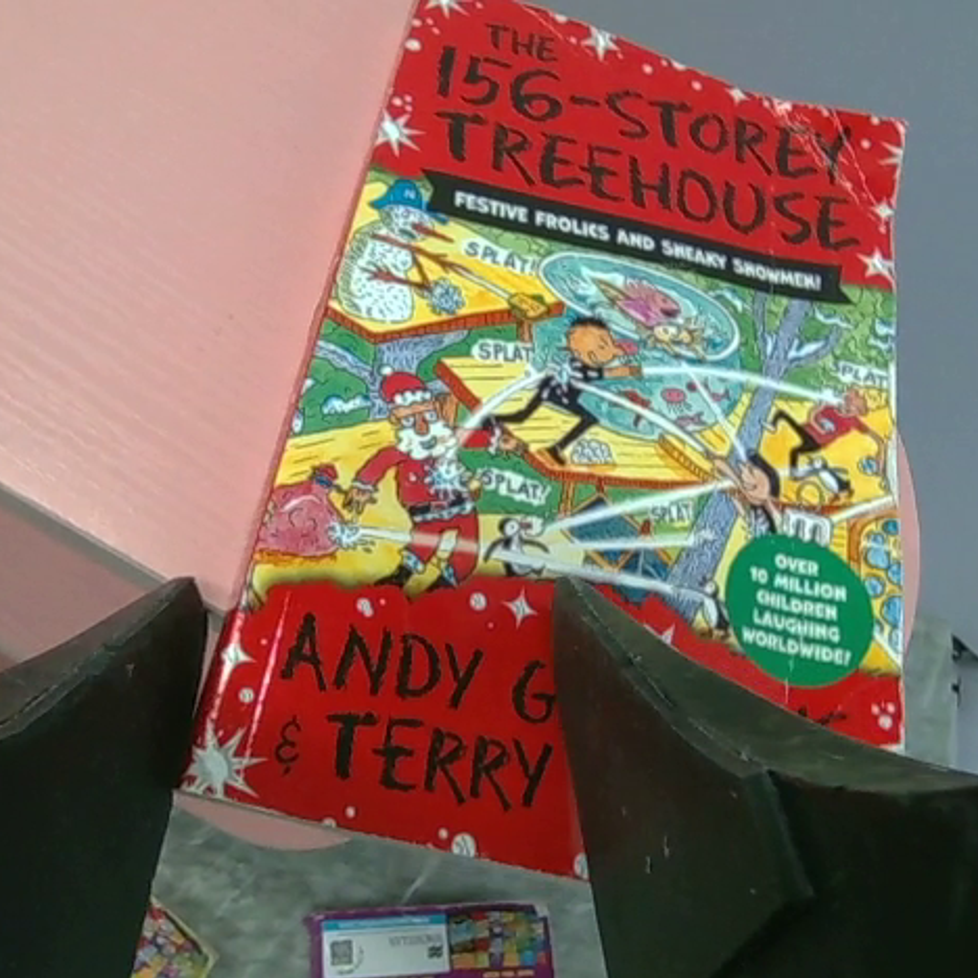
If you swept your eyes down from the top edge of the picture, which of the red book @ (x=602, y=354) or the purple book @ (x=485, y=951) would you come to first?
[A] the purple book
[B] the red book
B
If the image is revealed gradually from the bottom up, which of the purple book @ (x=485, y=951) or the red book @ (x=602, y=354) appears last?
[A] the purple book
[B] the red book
B
